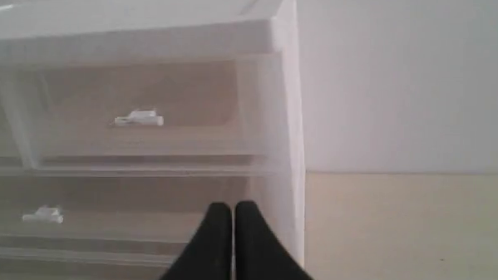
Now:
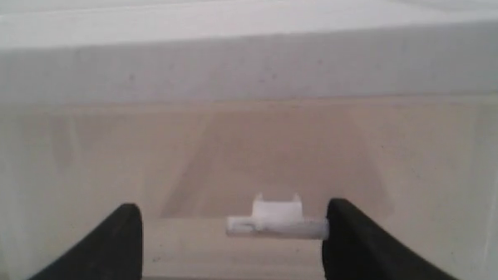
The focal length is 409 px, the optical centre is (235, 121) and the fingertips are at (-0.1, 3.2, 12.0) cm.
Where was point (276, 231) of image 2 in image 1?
[138, 122]
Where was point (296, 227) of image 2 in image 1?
[147, 120]
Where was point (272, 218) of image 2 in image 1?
[137, 117]
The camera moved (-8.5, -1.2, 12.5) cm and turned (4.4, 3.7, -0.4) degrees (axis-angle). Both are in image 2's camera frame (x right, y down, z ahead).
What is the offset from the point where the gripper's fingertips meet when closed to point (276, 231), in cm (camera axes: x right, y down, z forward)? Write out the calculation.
Match in image 1: (138, 122)
Lens distortion: small
Corrected for the turn = (138, 122) rotated by (-4.4, -3.7, 0.4) degrees = (109, 153)
Parallax in x = 109 - 276 = -167 px
Pixels from centre = 109 - 235 = -126 px
Depth = (focal length · move right - pixels from centre · move ahead) / parallax = (409 · (-8.5) - (-126) · 12.5) / (-167) = (-3476.5 - (-1575)) / (-167) = -1901.5 / (-167) = 11.4 cm
Right of the camera = (x - centre x) · depth / focal length = (276 - 235) · 11.4 / 409 = 1.1 cm
Down from the camera = (y - centre y) · depth / focal length = (231 - 121) · 11.4 / 409 = 3.1 cm
Offset = (right, down, depth) - fingertips = (1.1, 3.1, 11.4) - (-0.1, 3.2, 12.0) = (1.2, -0.1, -0.6) cm
Between the fingers? yes
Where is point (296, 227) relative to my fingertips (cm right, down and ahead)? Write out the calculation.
Match in image 1: (147, 120)
Lens distortion: small
Corrected for the turn = (147, 120) rotated by (-4.4, -3.7, 0.4) degrees = (119, 151)
Parallax in x = 119 - 296 = -177 px
Pixels from centre = 119 - 235 = -116 px
Depth = (focal length · move right - pixels from centre · move ahead) / parallax = (409 · (-8.5) - (-116) · 12.5) / (-177) = (-3476.5 - (-1450)) / (-177) = -2026.5 / (-177) = 11.4 cm
Right of the camera = (x - centre x) · depth / focal length = (296 - 235) · 11.4 / 409 = 1.7 cm
Down from the camera = (y - centre y) · depth / focal length = (227 - 121) · 11.4 / 409 = 3.0 cm
Offset = (right, down, depth) - fingertips = (1.7, 3.0, 11.4) - (-0.1, 3.2, 12.0) = (1.8, -0.2, -0.6) cm
Between the fingers? yes
